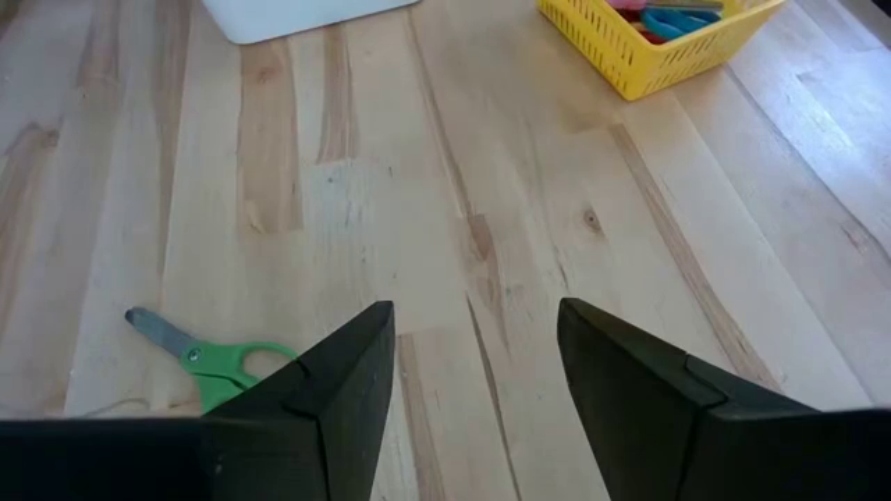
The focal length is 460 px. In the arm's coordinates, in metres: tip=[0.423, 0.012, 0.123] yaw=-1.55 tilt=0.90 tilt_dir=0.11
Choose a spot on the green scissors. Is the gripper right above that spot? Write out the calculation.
Green scissors: at (212, 361)
Going straight down, the gripper lands at: (496, 420)
Offset right in the image ≈ -0.147 m
Offset up in the image ≈ 0.029 m
Image right, in the arm's axes = (cos(yaw), sin(yaw)) = (cos(-1.55), sin(-1.55)) = (0.021, -1.000)
Image up, in the arm's axes = (-sin(yaw), cos(yaw)) = (1.000, 0.021)
Move = offset right × image right + offset up × image up = -0.147 × (0.021, -1.000) + 0.029 × (1.000, 0.021) = (0.026, 0.148) m
Goal = tip + move = (0.423, 0.012) + (0.026, 0.148) = (0.449, 0.160) m
Distance to move = √(0.026² + 0.148²) = 0.150 m
Lined up (within 0.02 m)? 0.150 ≥ 0.02, so no
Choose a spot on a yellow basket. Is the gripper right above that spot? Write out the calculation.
Yellow basket: at (642, 67)
Going straight down, the gripper lands at: (496, 420)
Offset right in the image ≈ 0.104 m
Offset up in the image ≈ 0.204 m
Image right, in the arm's axes = (cos(yaw), sin(yaw)) = (cos(-1.55), sin(-1.55)) = (0.021, -1.000)
Image up, in the arm's axes = (-sin(yaw), cos(yaw)) = (1.000, 0.021)
Move = offset right × image right + offset up × image up = 0.104 × (0.021, -1.000) + 0.204 × (1.000, 0.021) = (0.206, -0.100) m
Goal = tip + move = (0.423, 0.012) + (0.206, -0.100) = (0.629, -0.088) m
Distance to move = √(0.206² + (-0.100)²) = 0.229 m
Lined up (within 0.02 m)? 0.229 ≥ 0.02, so no
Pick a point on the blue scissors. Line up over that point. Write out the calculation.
Blue scissors: at (670, 22)
Going straight down, the gripper lands at: (496, 420)
Offset right in the image ≈ 0.145 m
Offset up in the image ≈ 0.275 m
Image right, in the arm's axes = (cos(yaw), sin(yaw)) = (cos(-1.55), sin(-1.55)) = (0.021, -1.000)
Image up, in the arm's axes = (-sin(yaw), cos(yaw)) = (1.000, 0.021)
Move = offset right × image right + offset up × image up = 0.145 × (0.021, -1.000) + 0.275 × (1.000, 0.021) = (0.278, -0.139) m
Goal = tip + move = (0.423, 0.012) + (0.278, -0.139) = (0.701, -0.127) m
Distance to move = √(0.278² + (-0.139)²) = 0.311 m
Lined up before the move (within 0.02 m)? 0.311 ≥ 0.02, so no
